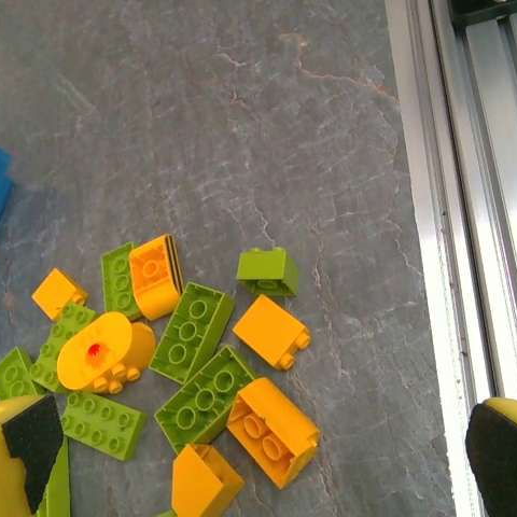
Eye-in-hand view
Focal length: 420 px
Gripper's leading side when heading for the long green brick at column 194, row 329, camera view: right or left?
(A) left
(B) right
-> A
If the robot's rightward approach in the camera view was meant to end in line with the long green brick at column 194, row 329, which error did it make, overshot or stopped short?
(A) overshot
(B) stopped short
-> A
